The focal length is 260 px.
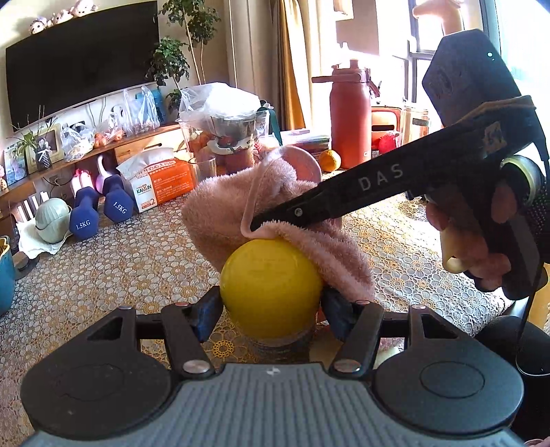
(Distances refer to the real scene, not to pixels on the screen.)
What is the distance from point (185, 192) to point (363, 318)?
502 mm

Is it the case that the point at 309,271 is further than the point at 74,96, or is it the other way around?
the point at 74,96

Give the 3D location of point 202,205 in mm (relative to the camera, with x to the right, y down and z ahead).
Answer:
(-51, -18, 181)

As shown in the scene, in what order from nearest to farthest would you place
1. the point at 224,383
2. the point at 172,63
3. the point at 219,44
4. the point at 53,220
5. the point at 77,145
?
1. the point at 224,383
2. the point at 53,220
3. the point at 77,145
4. the point at 172,63
5. the point at 219,44

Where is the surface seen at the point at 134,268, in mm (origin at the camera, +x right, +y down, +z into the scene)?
(-197, 56, 327)

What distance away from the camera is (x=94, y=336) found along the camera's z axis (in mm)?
66

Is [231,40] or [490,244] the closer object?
[490,244]

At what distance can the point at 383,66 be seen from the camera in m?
1.944

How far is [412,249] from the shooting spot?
1.058 ft

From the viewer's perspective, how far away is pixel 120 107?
4.743 ft

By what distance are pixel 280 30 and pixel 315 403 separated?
73.14 inches

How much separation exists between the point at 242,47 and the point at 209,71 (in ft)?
1.003

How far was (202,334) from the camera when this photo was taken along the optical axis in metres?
0.094

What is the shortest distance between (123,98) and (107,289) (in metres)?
1.701

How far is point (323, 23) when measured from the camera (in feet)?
4.529

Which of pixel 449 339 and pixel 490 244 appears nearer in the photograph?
pixel 449 339

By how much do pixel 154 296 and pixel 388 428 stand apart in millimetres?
298

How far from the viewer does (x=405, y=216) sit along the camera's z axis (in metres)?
0.395

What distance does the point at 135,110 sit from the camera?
4.758ft

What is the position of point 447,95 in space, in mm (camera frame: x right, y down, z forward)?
(122, -93, 130)

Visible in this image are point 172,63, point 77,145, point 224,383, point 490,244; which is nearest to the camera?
point 224,383

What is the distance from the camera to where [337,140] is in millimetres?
584

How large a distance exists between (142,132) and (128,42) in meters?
0.713
